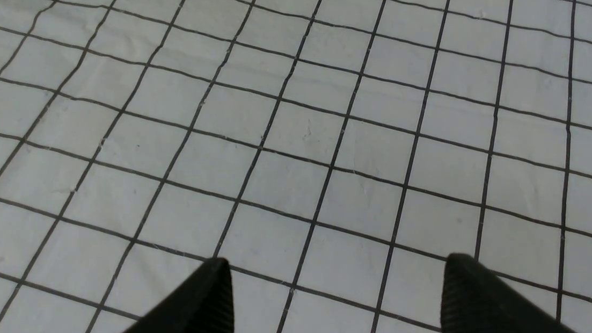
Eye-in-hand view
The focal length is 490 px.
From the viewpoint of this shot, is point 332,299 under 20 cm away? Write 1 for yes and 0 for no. 0
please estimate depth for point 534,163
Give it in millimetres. Close to 308 mm.
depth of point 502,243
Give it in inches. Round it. It's about 11 in away.
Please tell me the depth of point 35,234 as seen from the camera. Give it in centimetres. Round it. Its depth is about 29 cm.
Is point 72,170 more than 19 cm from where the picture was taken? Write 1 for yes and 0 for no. 1
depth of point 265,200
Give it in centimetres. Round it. Approximately 30 cm.
